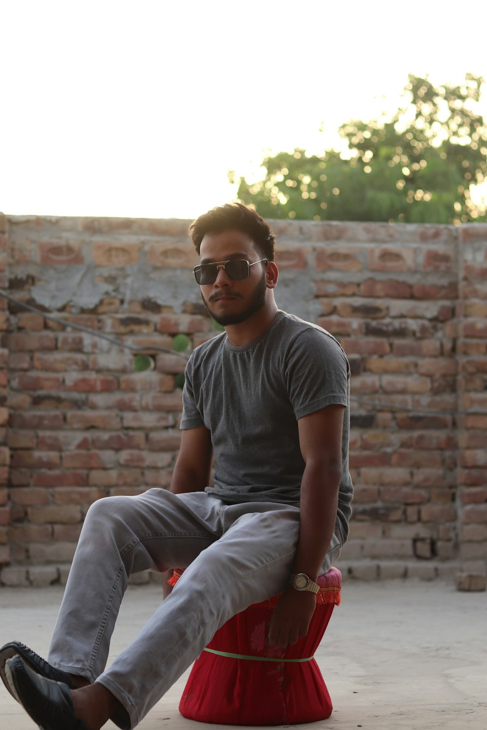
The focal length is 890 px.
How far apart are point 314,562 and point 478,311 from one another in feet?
11.3

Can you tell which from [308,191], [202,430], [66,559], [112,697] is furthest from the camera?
[308,191]

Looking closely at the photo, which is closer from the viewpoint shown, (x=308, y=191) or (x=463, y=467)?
(x=463, y=467)

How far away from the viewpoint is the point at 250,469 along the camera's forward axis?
2600 millimetres

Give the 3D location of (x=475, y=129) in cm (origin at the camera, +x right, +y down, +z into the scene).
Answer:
(667, -679, 2579)

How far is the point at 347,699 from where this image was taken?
9.12 feet

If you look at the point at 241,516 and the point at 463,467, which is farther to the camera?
the point at 463,467

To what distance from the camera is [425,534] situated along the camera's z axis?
542 cm

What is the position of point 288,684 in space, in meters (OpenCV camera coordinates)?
(0.12, 0.88, 2.47)

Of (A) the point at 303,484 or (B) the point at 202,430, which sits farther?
(B) the point at 202,430

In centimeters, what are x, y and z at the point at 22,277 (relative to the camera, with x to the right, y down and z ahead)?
(-127, -50, 514)

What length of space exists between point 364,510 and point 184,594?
11.1 ft

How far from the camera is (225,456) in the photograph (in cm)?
267

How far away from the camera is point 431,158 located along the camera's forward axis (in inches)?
924

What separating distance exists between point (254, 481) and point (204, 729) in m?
0.68

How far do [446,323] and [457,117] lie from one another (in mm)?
21973

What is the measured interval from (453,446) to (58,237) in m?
2.68

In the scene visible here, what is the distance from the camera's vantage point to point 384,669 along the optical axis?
3302 millimetres

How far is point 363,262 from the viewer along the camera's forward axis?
17.9 ft

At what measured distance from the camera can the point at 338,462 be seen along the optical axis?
2.37 m

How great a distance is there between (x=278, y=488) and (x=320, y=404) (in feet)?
1.00

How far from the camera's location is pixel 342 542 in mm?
2632

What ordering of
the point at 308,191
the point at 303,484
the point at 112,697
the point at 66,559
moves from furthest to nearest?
the point at 308,191 > the point at 66,559 > the point at 303,484 > the point at 112,697
